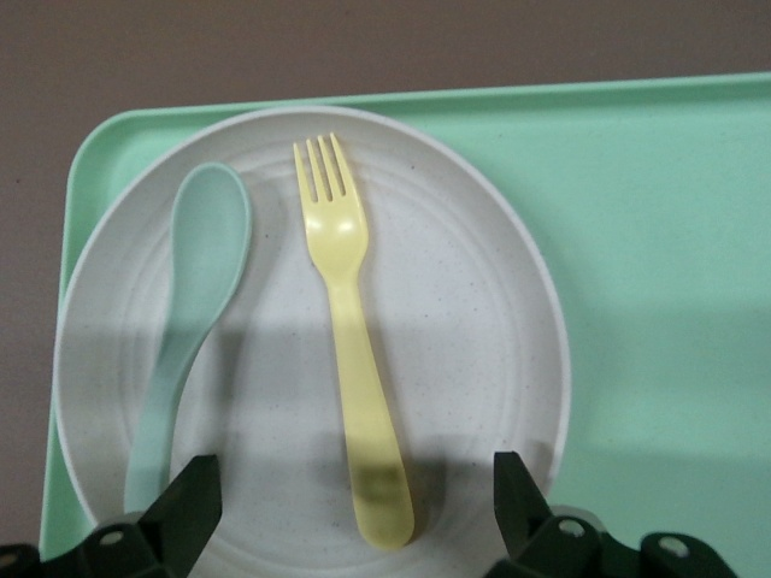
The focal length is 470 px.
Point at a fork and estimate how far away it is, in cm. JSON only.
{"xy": [348, 348], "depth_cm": 17.7}
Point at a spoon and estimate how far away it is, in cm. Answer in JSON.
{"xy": [194, 301], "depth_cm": 17.7}
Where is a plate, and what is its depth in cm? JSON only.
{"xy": [482, 326], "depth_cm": 17.7}
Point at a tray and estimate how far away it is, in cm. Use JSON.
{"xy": [675, 241], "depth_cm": 17.9}
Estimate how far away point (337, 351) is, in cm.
17.8
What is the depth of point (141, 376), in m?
0.189
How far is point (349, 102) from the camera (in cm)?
18.8
